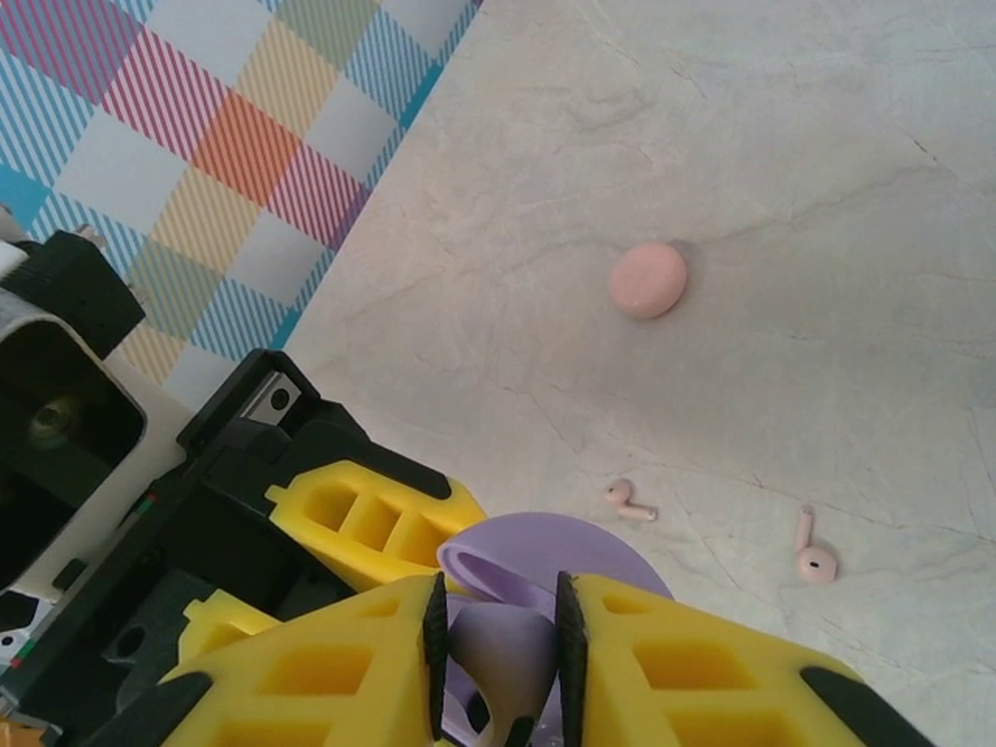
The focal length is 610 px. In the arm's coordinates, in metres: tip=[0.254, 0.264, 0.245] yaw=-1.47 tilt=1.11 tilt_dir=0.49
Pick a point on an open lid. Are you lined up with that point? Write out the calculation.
Open lid: pixel (548, 557)
Where the gripper would land if lowered straight down: (500, 606)
Offset right in the picture: about 0.003 m
Offset up in the picture: about 0.008 m
Picture right, in the arm's axes = (cos(yaw), sin(yaw)) = (cos(-1.47), sin(-1.47)) = (0.101, -0.995)
Picture up, in the arm's axes = (-sin(yaw), cos(yaw)) = (0.995, 0.101)
Move = offset right * picture right + offset up * picture up = 0.003 * (0.101, -0.995) + 0.008 * (0.995, 0.101) = (0.008, -0.002) m
New position = tip + move = (0.254, 0.264) + (0.008, -0.002) = (0.262, 0.262) m
Distance to move = sqrt(0.008^2 + (-0.002)^2) = 0.008 m
Lined up (within 0.02 m)? 0.008 < 0.02, so yes
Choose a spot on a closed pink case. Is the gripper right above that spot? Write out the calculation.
Closed pink case: pixel (648, 280)
Where the gripper would land if lowered straight down: (500, 606)
Offset right in the picture: about -0.046 m (as if seen from straight overhead; perspective puts the point's pixel right of the landing spot)
Offset up in the picture: about 0.219 m
Picture right, in the arm's axes = (cos(yaw), sin(yaw)) = (cos(-1.47), sin(-1.47)) = (0.101, -0.995)
Picture up, in the arm's axes = (-sin(yaw), cos(yaw)) = (0.995, 0.101)
Move = offset right * picture right + offset up * picture up = -0.046 * (0.101, -0.995) + 0.219 * (0.995, 0.101) = (0.213, 0.068) m
New position = tip + move = (0.254, 0.264) + (0.213, 0.068) = (0.467, 0.332) m
Distance to move = sqrt(0.213^2 + 0.068^2) = 0.224 m
Lined up (within 0.02 m)? 0.224 >= 0.02, so no
